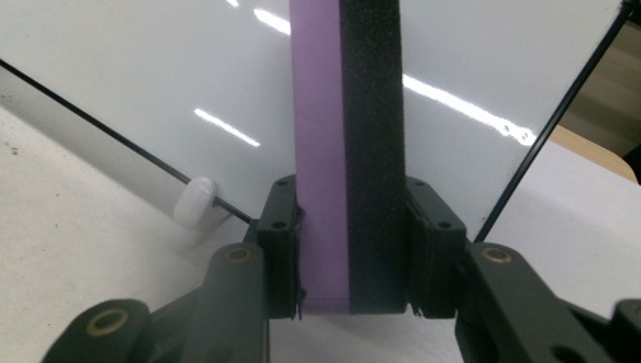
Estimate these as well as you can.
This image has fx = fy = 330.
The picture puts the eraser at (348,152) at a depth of 0.072 m.
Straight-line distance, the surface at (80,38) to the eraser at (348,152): 0.148 m.
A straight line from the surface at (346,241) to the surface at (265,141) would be 0.073 m long.
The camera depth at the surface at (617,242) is 0.240 m.
